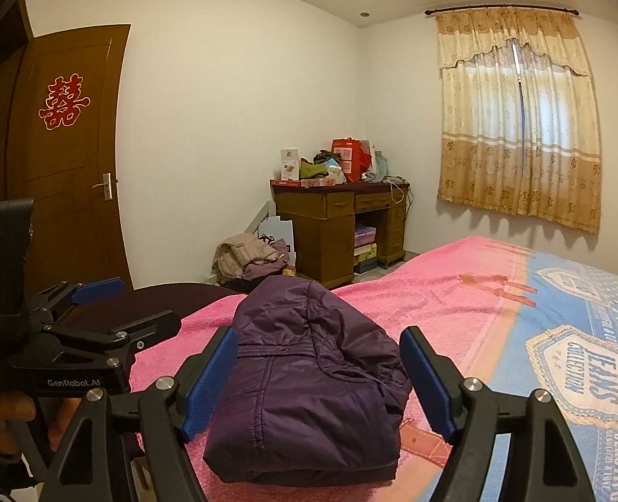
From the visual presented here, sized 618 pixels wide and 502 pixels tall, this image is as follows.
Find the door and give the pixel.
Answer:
(67, 168)

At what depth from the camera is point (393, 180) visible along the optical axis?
6.799ft

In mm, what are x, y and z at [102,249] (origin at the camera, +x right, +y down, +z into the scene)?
(-1070, -18, 1063)

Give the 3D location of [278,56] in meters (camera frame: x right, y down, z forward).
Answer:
(-0.241, -1.456, 1.577)

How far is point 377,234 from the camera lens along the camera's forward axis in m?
2.090

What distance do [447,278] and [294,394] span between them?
0.595 metres

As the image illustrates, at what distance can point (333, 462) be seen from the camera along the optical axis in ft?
0.504

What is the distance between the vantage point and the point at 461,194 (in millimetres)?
1772

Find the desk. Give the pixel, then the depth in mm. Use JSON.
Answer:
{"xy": [336, 238], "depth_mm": 1672}

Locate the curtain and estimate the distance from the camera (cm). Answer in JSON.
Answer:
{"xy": [518, 121], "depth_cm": 129.4}

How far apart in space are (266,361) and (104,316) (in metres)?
0.539

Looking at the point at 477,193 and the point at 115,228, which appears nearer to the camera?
the point at 115,228

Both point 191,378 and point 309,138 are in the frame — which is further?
point 309,138

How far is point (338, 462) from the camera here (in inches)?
6.04

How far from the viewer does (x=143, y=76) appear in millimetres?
1054

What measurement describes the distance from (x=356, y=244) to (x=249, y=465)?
1786mm

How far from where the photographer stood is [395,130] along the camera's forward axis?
2.107 meters

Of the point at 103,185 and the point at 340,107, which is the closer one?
the point at 103,185

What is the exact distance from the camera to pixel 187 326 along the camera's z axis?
0.447 meters

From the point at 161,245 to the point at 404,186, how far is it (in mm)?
1871
